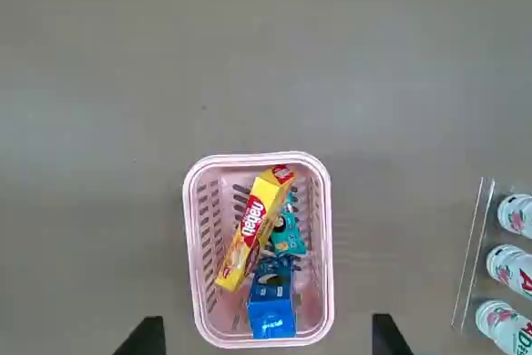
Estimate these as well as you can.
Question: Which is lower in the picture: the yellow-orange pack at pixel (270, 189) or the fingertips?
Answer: the fingertips

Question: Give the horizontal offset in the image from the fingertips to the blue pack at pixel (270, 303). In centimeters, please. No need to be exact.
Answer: 2 cm left

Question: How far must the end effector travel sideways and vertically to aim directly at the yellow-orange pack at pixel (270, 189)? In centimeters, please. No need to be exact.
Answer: 2 cm left and 2 cm up

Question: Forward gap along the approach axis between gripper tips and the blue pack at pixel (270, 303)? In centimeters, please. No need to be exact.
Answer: approximately 30 cm

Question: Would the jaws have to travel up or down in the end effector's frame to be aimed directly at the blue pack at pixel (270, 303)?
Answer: down

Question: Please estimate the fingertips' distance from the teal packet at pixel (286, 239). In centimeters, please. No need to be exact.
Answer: approximately 45 cm

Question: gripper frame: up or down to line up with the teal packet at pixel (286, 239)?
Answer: down

